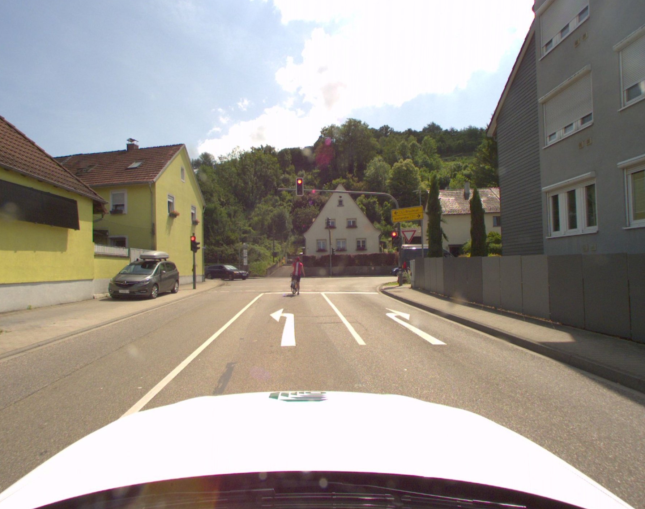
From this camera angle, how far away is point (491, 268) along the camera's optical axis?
33.7 feet

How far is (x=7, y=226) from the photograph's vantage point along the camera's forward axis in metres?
9.76

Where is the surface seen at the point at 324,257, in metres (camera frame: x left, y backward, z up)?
(-0.02, -40.71, -0.33)

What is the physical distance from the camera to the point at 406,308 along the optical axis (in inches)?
439

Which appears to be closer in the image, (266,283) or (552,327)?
(552,327)

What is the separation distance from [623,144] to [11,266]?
1643cm

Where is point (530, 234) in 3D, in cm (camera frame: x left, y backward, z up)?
(-764, -1381, 74)

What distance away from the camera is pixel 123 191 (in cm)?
1985

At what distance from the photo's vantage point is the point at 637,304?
6.12m

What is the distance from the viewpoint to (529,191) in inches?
540

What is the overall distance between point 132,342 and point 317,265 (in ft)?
114

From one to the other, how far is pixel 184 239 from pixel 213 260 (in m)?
20.1

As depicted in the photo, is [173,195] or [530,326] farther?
[173,195]

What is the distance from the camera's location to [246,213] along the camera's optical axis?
72.9 meters

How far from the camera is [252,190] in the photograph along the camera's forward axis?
77.8m

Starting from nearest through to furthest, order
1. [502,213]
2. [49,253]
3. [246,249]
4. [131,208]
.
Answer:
1. [49,253]
2. [502,213]
3. [131,208]
4. [246,249]

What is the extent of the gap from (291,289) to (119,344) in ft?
39.8

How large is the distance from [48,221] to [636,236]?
1635cm

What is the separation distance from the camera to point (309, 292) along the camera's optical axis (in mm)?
16002

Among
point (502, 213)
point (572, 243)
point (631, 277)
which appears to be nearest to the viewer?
point (631, 277)

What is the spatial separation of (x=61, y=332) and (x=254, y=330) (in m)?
4.33

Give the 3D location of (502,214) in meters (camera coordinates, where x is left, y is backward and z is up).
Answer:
(-7.48, -15.57, 1.65)

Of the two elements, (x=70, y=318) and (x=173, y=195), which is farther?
(x=173, y=195)
